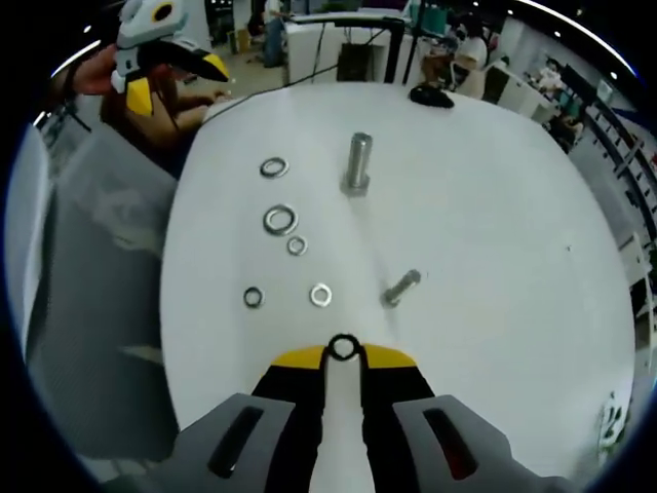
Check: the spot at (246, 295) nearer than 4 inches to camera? no
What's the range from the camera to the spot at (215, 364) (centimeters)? Around 14.9 centimeters.
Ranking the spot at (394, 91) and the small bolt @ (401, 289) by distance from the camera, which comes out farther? The spot at (394, 91) is more distant.
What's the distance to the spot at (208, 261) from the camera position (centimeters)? It's about 19.1 centimeters away.
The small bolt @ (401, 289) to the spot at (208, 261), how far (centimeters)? ~17.9 centimeters
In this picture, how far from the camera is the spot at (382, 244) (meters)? The spot at (382, 244) sits about 0.203 meters away.
